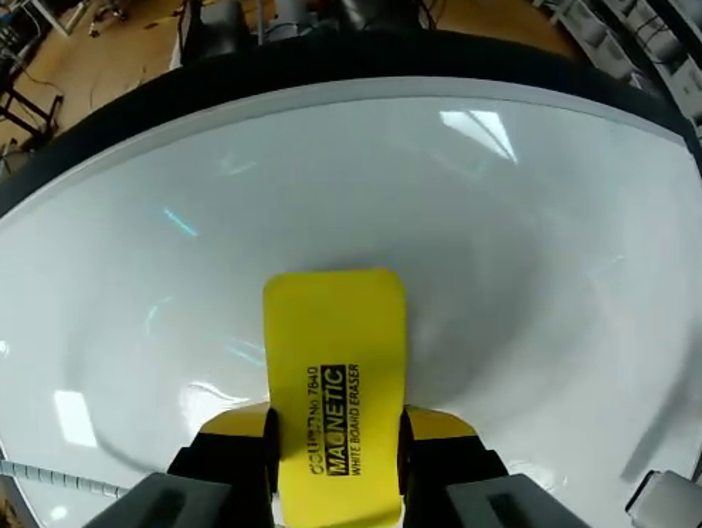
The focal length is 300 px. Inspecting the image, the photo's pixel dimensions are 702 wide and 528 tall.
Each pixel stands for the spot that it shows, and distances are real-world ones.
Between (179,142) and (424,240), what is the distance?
0.14 metres

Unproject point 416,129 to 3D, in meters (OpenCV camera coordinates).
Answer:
(0.034, -0.069, 0.141)

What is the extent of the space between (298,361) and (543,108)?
209mm

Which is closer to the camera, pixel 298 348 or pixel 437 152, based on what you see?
pixel 298 348

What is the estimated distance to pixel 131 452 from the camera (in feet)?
0.36

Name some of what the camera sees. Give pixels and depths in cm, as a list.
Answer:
- eraser [333, 344]: 9.3 cm
- whiteboard [529, 246]: 13.5 cm

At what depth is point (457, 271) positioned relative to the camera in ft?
0.43

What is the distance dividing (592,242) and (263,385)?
7.83 inches

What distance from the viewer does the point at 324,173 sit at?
0.442 ft

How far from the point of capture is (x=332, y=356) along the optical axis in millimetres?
92

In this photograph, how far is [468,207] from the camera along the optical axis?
13.6cm

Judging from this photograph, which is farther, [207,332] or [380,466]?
[207,332]

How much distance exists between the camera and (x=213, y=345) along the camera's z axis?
12.2 centimetres

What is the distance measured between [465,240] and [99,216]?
0.656 ft

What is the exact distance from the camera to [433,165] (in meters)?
0.14

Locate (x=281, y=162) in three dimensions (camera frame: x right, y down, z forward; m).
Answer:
(-0.033, -0.049, 0.135)

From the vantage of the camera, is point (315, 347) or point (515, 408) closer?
point (315, 347)

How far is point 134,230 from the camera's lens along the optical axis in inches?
5.00
